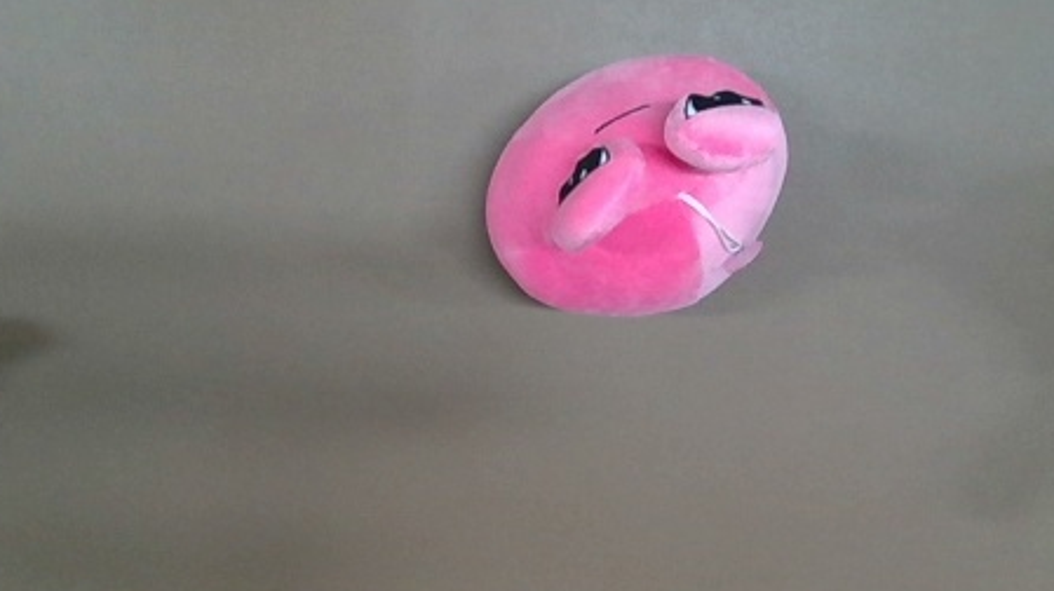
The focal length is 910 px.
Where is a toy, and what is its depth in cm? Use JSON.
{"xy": [637, 188], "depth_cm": 51.8}
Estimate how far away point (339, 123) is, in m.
0.615
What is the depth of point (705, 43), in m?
0.608
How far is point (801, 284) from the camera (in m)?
0.650
